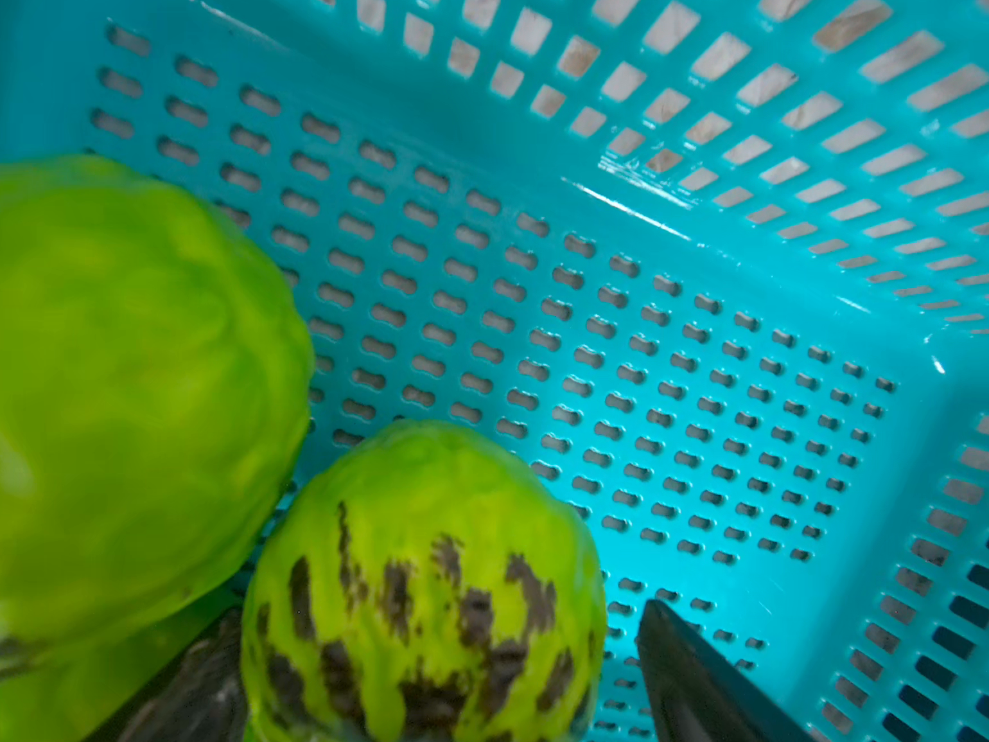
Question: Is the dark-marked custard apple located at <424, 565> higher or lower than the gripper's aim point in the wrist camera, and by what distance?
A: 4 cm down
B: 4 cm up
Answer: B

